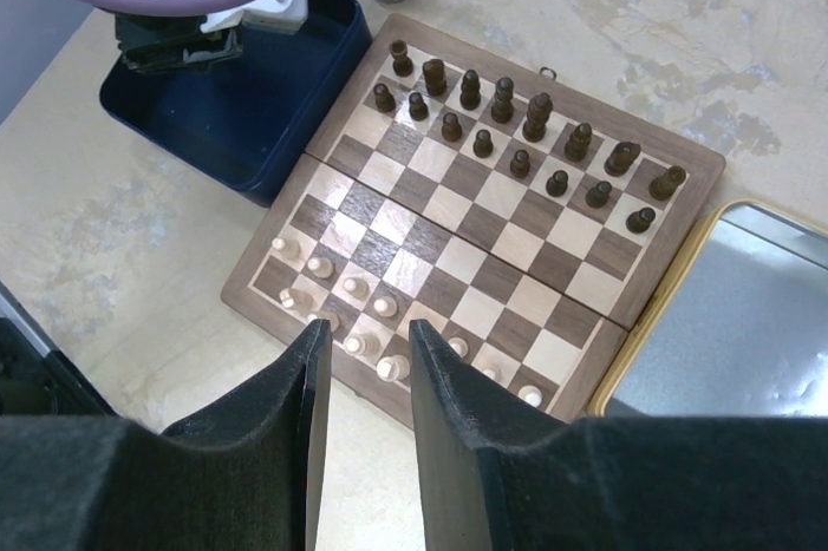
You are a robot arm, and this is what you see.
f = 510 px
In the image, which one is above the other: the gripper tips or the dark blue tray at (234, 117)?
The dark blue tray at (234, 117) appears above the gripper tips in the image.
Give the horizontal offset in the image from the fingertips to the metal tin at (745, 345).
The off-center distance of the metal tin at (745, 345) from the gripper centerline is 26.9 centimeters to the right.
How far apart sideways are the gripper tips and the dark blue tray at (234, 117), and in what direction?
Lining my fingers up with the dark blue tray at (234, 117) takes a sideways move of 12.9 centimeters to the left.
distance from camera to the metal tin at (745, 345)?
The photo places the metal tin at (745, 345) at a depth of 36.5 centimeters.
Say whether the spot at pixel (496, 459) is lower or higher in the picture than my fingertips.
In the picture, the spot at pixel (496, 459) appears lower than the fingertips.
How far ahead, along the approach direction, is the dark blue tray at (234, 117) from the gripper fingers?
The approach depth from the fingertips to the dark blue tray at (234, 117) is about 33.0 centimeters.
